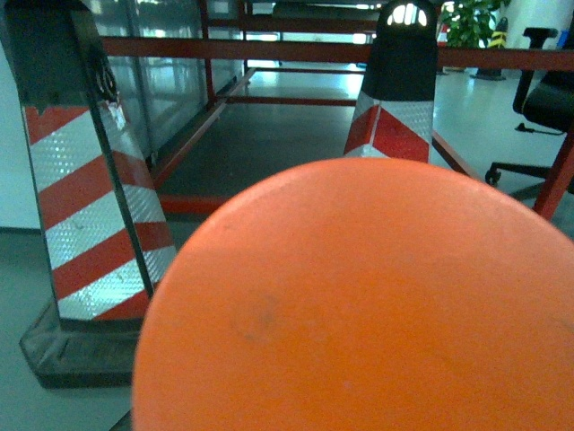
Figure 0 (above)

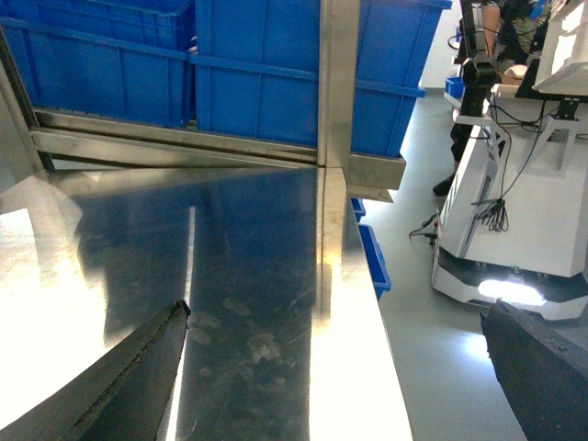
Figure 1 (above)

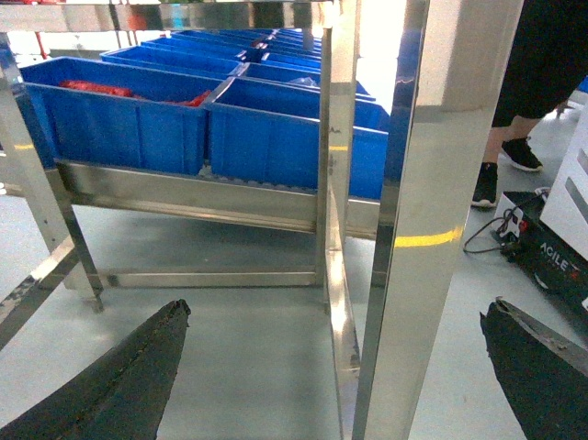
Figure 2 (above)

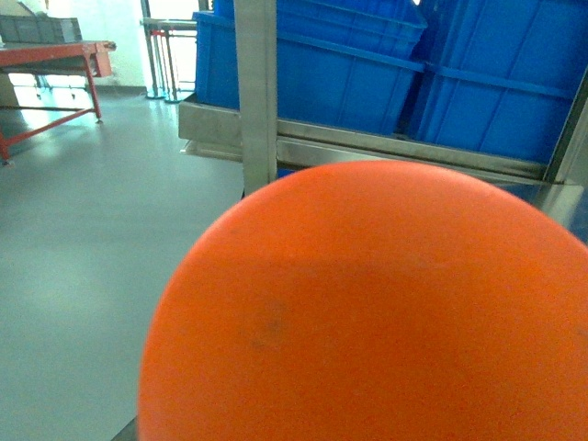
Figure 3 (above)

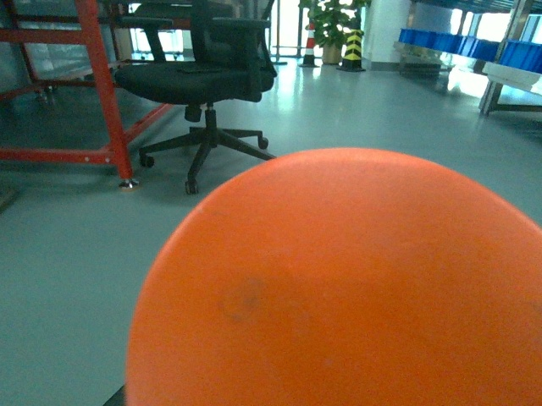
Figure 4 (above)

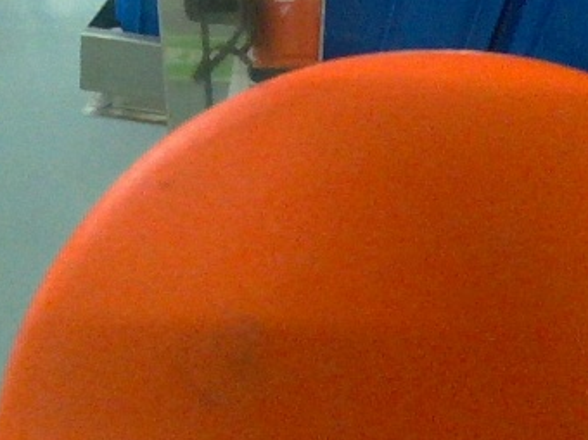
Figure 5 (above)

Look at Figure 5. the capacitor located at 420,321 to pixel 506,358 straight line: 0.8 centimeters
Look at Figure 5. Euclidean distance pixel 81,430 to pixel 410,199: 3.9 centimeters
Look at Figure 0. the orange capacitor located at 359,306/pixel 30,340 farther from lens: pixel 30,340
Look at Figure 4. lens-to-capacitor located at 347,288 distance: 7.5 centimeters
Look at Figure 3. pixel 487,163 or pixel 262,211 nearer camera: pixel 262,211
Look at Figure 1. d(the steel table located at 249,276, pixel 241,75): 47.3 centimeters
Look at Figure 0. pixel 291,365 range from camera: 6.8 centimeters
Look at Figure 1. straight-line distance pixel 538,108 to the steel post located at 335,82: 95.1 centimeters
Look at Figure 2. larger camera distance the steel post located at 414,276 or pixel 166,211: pixel 166,211
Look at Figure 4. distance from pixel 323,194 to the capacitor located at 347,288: 2.5 centimeters
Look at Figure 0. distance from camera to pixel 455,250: 7.9 centimeters
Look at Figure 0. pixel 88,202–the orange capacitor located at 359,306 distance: 63.1 centimeters
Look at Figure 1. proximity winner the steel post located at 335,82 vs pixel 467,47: the steel post located at 335,82
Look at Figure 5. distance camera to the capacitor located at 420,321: 6.6 centimeters
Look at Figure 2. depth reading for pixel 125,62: 125.7 centimeters
